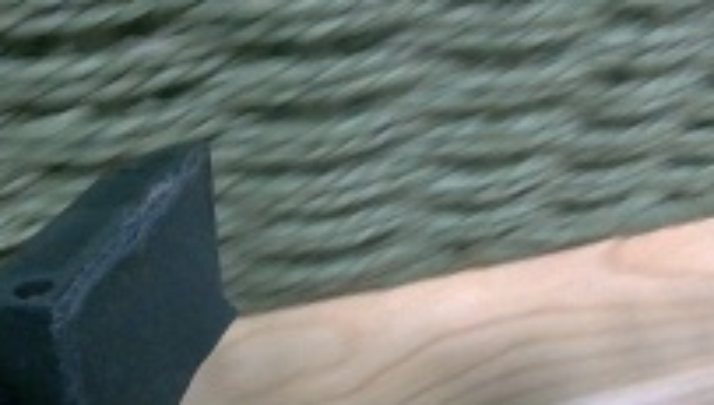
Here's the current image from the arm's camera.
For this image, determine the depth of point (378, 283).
About 0.14 m from the camera.
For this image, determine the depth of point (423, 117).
About 0.12 m from the camera.
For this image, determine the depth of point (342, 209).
About 0.13 m from the camera.
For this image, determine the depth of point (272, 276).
About 0.14 m from the camera.
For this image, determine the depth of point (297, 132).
About 0.12 m from the camera.
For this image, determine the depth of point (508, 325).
About 0.14 m from the camera.
